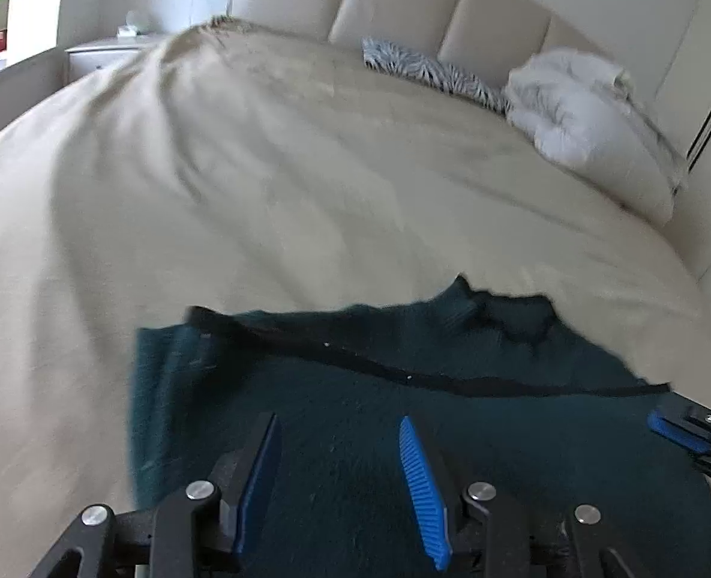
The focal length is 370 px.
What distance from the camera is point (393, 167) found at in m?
0.45

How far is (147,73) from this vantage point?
19.59 inches

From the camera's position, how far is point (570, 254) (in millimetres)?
472

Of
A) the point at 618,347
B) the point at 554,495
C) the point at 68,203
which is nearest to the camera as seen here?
the point at 554,495

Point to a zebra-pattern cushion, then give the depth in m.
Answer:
(429, 69), 1.197 m

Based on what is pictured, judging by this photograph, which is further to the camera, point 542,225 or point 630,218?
point 630,218

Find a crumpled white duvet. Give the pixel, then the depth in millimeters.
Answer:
(578, 102), 852 millimeters

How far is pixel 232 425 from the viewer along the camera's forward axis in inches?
5.74

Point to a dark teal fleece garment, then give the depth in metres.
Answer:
(369, 450), 0.162 metres

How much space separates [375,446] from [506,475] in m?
0.08

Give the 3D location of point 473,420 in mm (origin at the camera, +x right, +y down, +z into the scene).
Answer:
(68, 73, 193)

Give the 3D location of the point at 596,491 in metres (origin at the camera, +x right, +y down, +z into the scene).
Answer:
(0.167, 0.131, 0.184)

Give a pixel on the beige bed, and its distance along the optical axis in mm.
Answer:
[159,180], 276 mm

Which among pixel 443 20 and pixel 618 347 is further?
pixel 443 20

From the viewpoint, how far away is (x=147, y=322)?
0.588 ft

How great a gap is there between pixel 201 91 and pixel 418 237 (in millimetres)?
408

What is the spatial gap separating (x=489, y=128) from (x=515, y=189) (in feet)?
1.63

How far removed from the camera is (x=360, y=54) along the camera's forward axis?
1370 mm

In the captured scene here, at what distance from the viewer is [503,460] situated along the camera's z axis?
0.18 meters

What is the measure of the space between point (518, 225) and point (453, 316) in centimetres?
27.5

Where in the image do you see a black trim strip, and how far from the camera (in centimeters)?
(399, 372), 20.4 centimeters

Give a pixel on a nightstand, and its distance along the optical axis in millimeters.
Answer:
(105,54), 1139 millimeters

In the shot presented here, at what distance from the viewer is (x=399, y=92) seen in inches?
35.77
